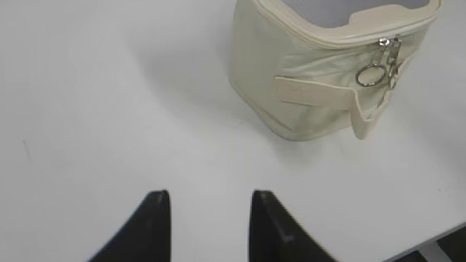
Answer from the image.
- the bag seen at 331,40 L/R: Right.
